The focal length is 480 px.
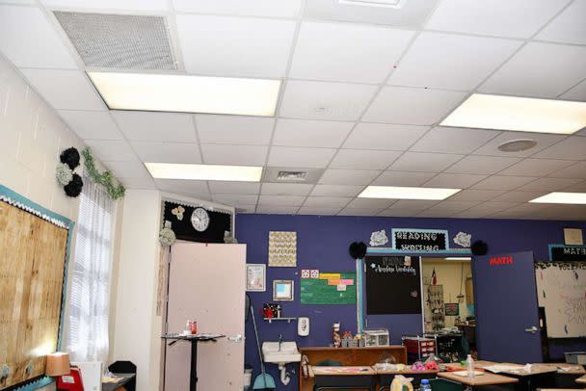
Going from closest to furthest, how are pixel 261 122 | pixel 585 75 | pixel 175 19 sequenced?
pixel 175 19, pixel 585 75, pixel 261 122

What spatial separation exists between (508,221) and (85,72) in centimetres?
781

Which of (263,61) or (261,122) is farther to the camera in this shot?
(261,122)

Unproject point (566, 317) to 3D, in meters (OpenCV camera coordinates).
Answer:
(4.50, 2.01, 7.95)

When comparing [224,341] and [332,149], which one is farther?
[224,341]

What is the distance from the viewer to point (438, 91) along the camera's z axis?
3.61 m

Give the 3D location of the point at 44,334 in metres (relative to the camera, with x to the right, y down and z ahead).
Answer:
(-1.93, 1.09, 3.77)

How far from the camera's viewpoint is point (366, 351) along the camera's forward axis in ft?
26.0

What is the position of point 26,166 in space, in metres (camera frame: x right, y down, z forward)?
(-1.93, -0.21, 3.50)

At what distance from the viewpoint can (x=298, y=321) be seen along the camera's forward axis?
791 centimetres

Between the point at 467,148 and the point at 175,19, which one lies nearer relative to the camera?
the point at 175,19

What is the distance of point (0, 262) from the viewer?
307cm

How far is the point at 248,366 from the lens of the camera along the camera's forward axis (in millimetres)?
7566

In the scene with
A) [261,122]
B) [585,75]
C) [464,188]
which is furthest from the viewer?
[464,188]

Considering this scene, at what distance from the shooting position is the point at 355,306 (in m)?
8.14

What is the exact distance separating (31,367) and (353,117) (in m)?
3.14

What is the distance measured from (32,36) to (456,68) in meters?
2.69

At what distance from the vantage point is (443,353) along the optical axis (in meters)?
8.27

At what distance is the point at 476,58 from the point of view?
3141 millimetres

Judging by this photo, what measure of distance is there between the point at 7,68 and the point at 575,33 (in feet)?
11.7

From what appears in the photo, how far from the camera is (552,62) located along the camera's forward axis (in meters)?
3.19

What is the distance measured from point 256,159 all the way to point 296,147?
1.89 ft

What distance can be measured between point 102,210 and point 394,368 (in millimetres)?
3745
